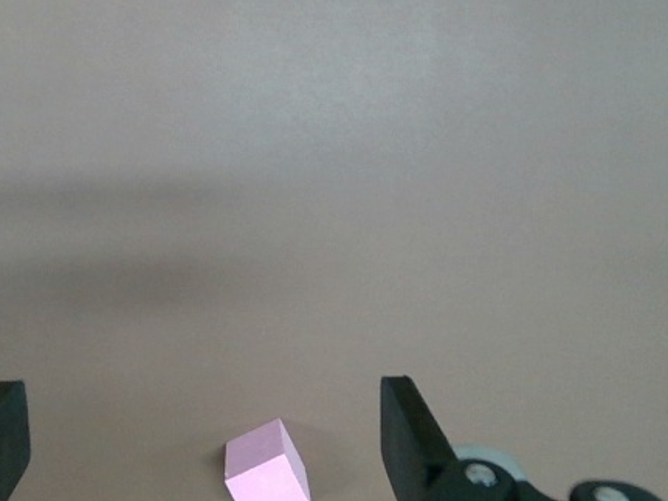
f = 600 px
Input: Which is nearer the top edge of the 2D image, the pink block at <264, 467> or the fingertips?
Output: the fingertips
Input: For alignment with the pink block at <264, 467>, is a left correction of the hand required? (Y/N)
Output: N
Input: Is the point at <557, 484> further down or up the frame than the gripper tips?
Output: down
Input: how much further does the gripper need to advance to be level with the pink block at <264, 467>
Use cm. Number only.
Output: 34.0
